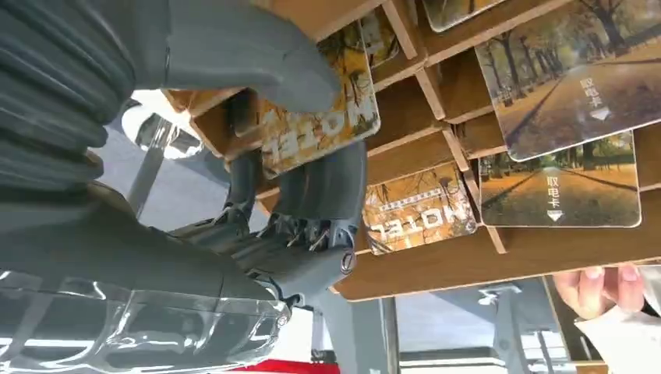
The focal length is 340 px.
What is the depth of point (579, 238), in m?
0.159
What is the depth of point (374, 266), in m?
0.214
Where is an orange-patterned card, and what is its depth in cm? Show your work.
Position in the image: (418, 210)
Edge pixels: (408, 176), (425, 243)
Apparent span = sqrt((425 - 408)**2 + (243 - 176)**2) = 69 px
True span ~ 3.5 cm
Depth = focal length * true span / apparent span = 340 * 3.5 / 69 = 17.2 cm
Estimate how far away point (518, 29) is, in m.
0.122
